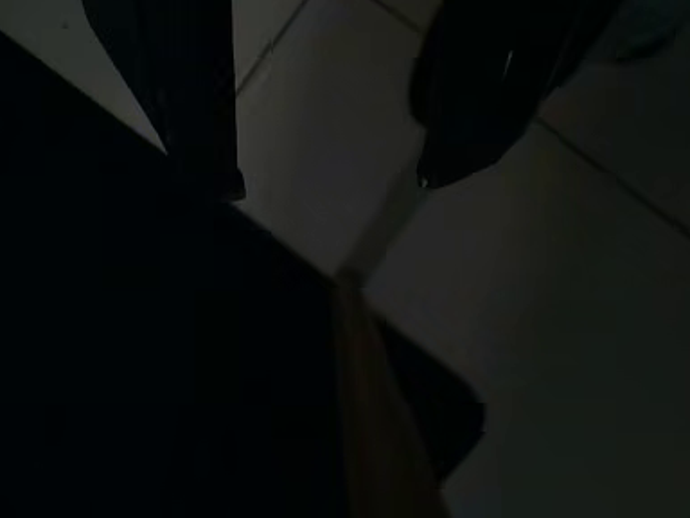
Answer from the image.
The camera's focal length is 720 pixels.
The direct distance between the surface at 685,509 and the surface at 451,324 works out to 26 cm.
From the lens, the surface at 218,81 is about 9 cm away.
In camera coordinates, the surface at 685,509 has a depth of 64 cm.
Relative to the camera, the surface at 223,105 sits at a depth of 9 cm.
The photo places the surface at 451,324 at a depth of 61 cm.
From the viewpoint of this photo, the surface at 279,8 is 60 cm away.
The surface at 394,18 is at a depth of 60 cm.
